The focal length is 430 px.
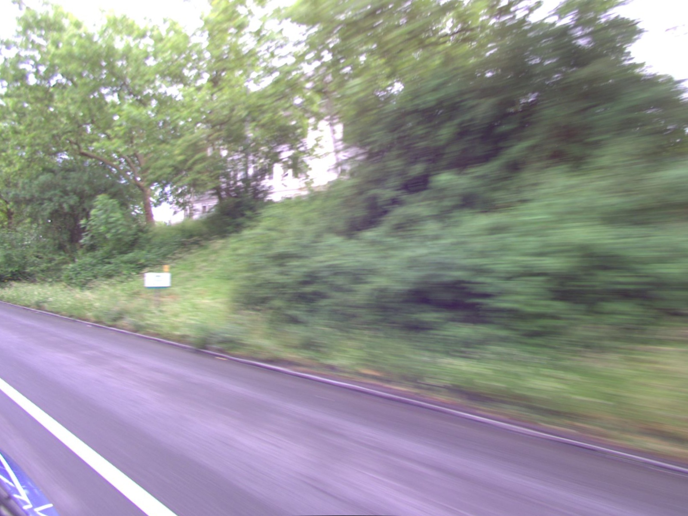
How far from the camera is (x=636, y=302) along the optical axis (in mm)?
4608

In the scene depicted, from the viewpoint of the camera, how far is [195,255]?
16909 mm

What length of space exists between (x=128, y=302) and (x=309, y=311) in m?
7.84

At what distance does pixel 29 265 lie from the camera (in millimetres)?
25358

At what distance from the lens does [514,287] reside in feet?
17.6

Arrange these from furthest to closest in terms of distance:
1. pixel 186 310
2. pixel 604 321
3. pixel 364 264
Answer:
1. pixel 186 310
2. pixel 364 264
3. pixel 604 321

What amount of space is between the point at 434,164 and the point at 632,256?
5.21m

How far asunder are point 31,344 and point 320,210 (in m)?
7.58

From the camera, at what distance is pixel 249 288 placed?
9.35 m

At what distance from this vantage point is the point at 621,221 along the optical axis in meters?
4.76

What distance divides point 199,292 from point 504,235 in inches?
376

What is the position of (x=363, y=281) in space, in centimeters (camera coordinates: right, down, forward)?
(34, 39, 740)

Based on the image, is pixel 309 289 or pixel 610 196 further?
pixel 309 289

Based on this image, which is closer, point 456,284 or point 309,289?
point 456,284

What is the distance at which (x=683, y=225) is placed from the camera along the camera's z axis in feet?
14.6

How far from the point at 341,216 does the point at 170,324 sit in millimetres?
4825

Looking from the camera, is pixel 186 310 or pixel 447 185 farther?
pixel 186 310

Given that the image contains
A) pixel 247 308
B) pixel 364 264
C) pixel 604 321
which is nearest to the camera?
pixel 604 321

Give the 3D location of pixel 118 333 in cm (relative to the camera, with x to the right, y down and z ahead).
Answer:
(-589, 191, 1127)

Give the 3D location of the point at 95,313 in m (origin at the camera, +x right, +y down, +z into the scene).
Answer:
(-7.34, 1.58, 12.76)

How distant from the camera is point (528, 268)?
535 cm

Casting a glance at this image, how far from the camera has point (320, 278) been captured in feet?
27.8

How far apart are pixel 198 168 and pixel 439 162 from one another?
9.20m
